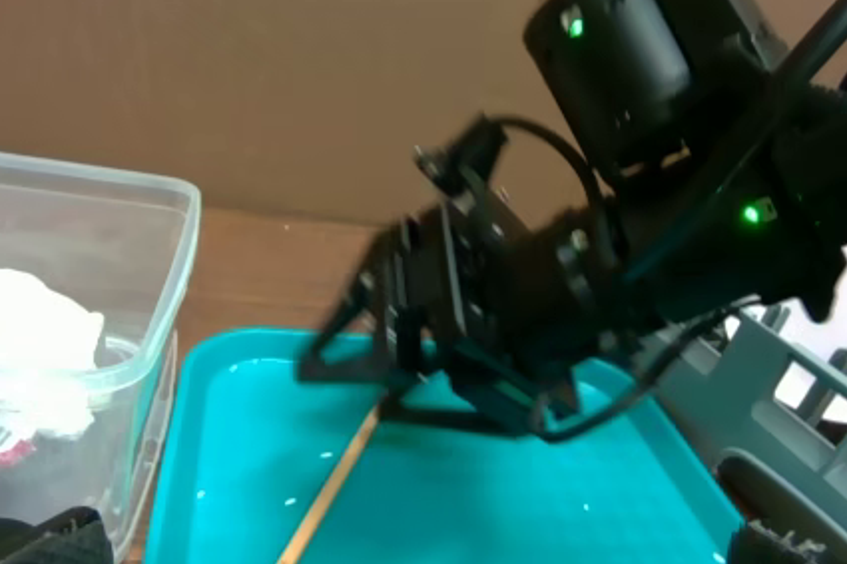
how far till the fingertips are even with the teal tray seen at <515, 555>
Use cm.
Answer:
16.0 cm
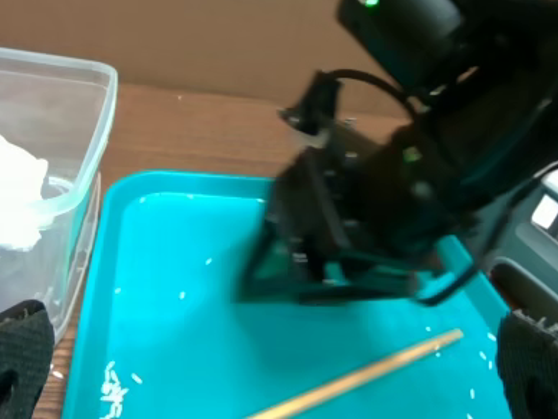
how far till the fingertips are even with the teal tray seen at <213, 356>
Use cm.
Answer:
12.7 cm
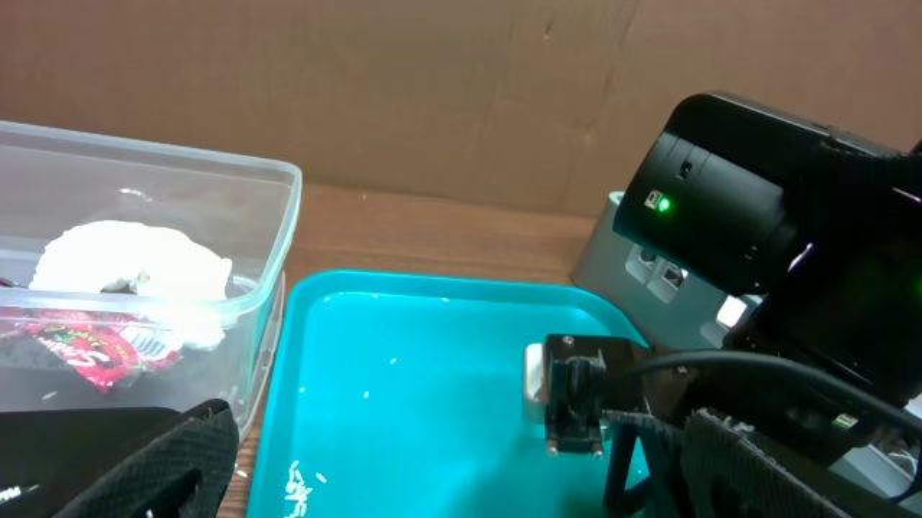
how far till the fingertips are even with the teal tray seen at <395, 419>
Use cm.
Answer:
15.2 cm
